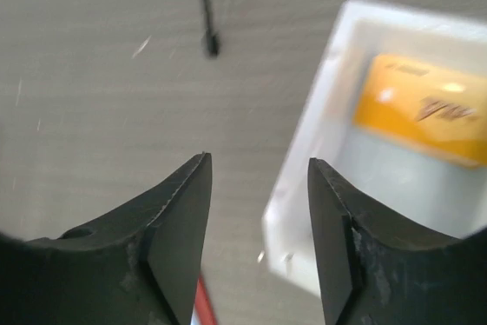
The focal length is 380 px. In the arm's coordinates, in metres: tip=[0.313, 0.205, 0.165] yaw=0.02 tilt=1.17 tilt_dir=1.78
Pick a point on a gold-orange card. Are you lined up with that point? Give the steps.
Gold-orange card: pixel (441, 109)
Where the gripper would land if lowered vertically: (342, 191)
Error right in the image ≈ 0.073 m
Error up in the image ≈ 0.049 m
Image right, in the arm's axes = (cos(yaw), sin(yaw)) = (cos(0.02), sin(0.02)) = (1.000, 0.020)
Image up, in the arm's axes = (-sin(yaw), cos(yaw)) = (-0.020, 1.000)
Move = error right × image right + error up × image up = 0.073 × (1.000, 0.020) + 0.049 × (-0.020, 1.000) = (0.072, 0.050) m
Target = tip + move = (0.313, 0.205) + (0.072, 0.050) = (0.385, 0.255) m
Distance to move = √(0.072² + 0.050²) = 0.088 m
Lined up (within 0.02 m)? 0.088 ≥ 0.02, so no
